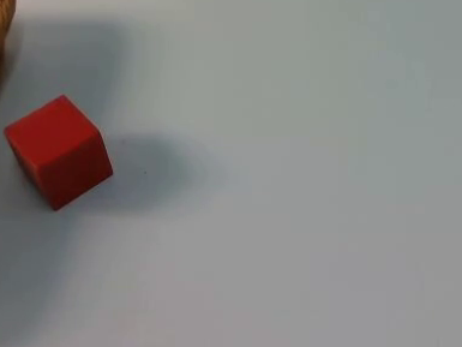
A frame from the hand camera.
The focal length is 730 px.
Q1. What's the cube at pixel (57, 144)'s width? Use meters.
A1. Probably around 0.057 meters.

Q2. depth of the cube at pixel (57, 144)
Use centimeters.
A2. 49.9 centimeters from the camera.

